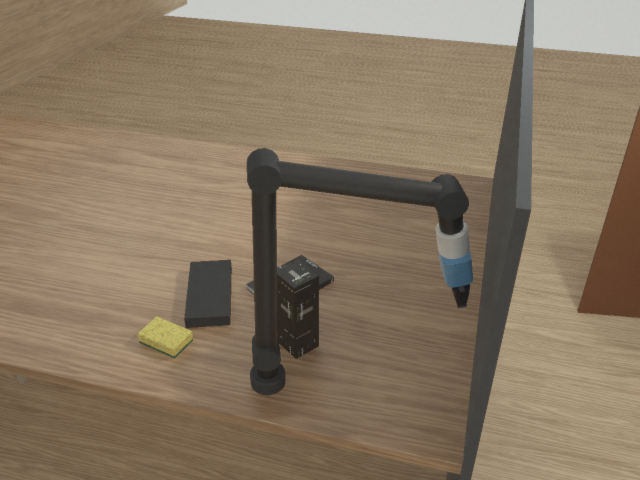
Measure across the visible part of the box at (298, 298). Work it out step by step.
Physical size ≈ 21.7 cm
Opposite edges: (298, 260), (298, 357)
Apparent size = 357 - 260 = 97 px
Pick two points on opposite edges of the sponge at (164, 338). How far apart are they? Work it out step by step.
Physical size ≈ 7.1 cm
Opposite edges: (159, 351), (171, 323)
Apparent size = √((171 - 159)² + (351 - 323)²) = 30 px
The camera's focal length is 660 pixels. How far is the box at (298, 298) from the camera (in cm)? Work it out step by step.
Distance = focal length × physical size / apparent size = 660 × 21.7 / 97 = 147.6 cm
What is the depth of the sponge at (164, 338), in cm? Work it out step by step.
Distance = focal length × physical size / apparent size = 660 × 7.1 / 30 = 156.2 cm
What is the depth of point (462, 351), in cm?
145.3
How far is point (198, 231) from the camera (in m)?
1.831
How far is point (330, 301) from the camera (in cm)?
159.0
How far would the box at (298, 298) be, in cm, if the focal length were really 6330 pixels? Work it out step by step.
Distance = focal length × physical size / apparent size = 6330 × 21.7 / 97 = 1416.1 cm
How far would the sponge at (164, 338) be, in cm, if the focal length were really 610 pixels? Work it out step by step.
Distance = focal length × physical size / apparent size = 610 × 7.1 / 30 = 144.4 cm
